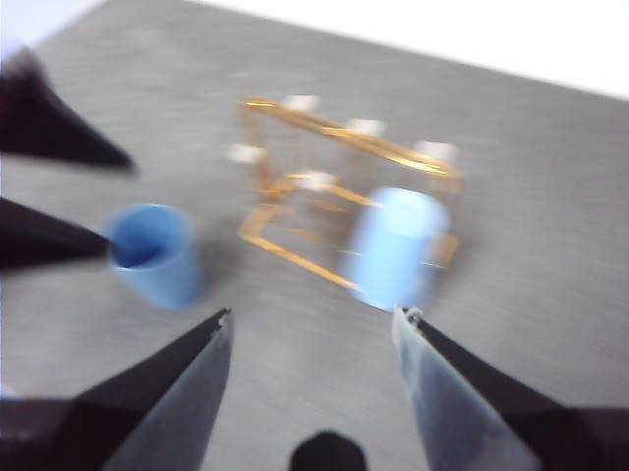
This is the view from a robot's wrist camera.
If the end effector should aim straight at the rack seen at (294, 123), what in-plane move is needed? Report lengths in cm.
Before approaching the rack seen at (294, 123), the arm must first move 2.8 cm to the left and 1.5 cm up.

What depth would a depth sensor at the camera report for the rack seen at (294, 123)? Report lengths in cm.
From the look of it, the rack seen at (294, 123) is 44.9 cm from the camera.

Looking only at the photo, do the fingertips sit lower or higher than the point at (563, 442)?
In the photo, the fingertips appear higher than the point at (563, 442).

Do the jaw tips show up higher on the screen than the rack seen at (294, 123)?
No.

